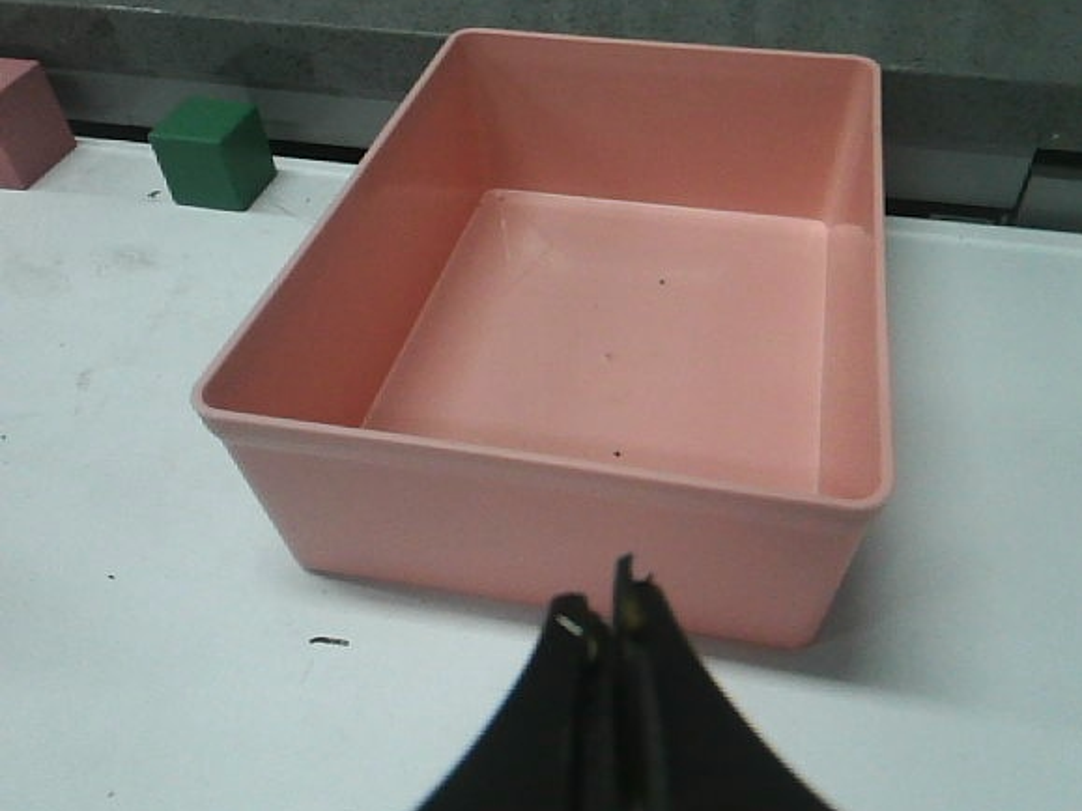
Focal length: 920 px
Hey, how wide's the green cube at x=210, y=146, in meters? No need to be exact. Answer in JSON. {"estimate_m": 0.06}
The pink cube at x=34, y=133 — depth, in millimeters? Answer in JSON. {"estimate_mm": 604}
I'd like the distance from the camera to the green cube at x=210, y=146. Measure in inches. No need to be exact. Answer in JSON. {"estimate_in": 22}
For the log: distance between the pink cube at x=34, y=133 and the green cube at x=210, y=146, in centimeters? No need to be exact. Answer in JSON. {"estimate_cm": 15}
